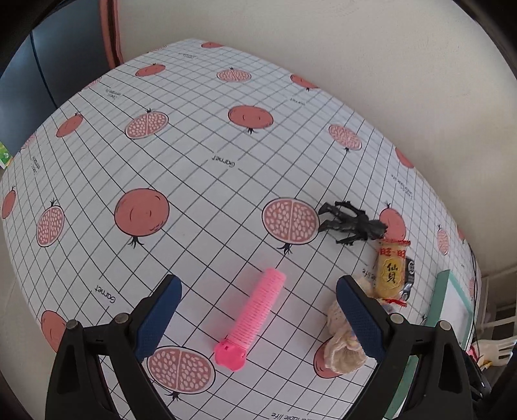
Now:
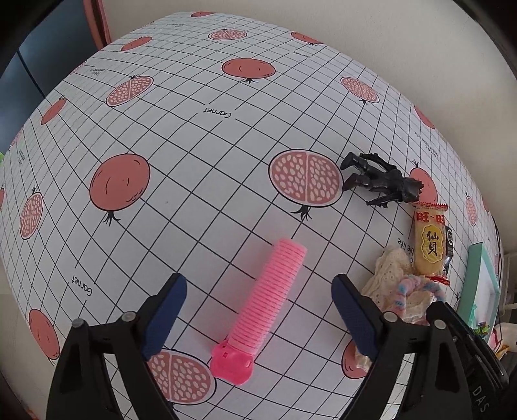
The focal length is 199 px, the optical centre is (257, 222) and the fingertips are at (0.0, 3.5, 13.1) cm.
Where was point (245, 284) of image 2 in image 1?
[241, 299]
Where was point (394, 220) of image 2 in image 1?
[360, 254]
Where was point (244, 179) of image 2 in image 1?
[243, 221]
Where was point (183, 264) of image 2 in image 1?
[195, 282]
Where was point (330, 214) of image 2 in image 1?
[307, 250]
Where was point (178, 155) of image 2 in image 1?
[192, 196]
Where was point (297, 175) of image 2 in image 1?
[283, 219]
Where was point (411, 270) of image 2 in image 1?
[372, 294]
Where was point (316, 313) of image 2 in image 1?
[293, 323]
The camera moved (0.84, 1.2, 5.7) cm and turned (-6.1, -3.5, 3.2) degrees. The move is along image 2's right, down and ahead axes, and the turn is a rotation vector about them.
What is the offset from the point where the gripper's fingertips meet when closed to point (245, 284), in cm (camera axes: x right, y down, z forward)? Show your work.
Match in image 1: (241, 299)
Lens distortion: small
Without the rotation = (241, 299) rotated by (6.1, 3.5, -3.2) degrees = (257, 276)
Disparity in x = 257 - 245 = 12 px
Pixels from centre = 257 - 257 = 0 px
Depth = (focal length × move right - pixels from centre × move ahead) / disparity = (199 × 0.84 - 0 × 5.7) / 12 = (167.16 - 0) / 12 = 167.16 / 12 = 13.9 cm
Right of the camera ≈ -0.8 cm
Down from the camera ≈ 4.5 cm
Offset = (right, down, depth) - fingertips = (-0.8, 4.5, 13.9) - (0.0, 3.5, 13.1) = (-0.8, 1.0, 0.8) cm
Between the fingers? maybe
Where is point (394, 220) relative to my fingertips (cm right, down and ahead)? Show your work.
Match in image 1: (360, 254)
Lens distortion: too large to triangulate
Estimated depth ≈ 17.6 cm
Right of the camera ≈ 14.6 cm
Down from the camera ≈ -0.2 cm
Offset = (right, down, depth) - fingertips = (14.6, -0.2, 17.6) - (0.0, 3.5, 13.1) = (14.6, -3.7, 4.5) cm
Between the fingers? no
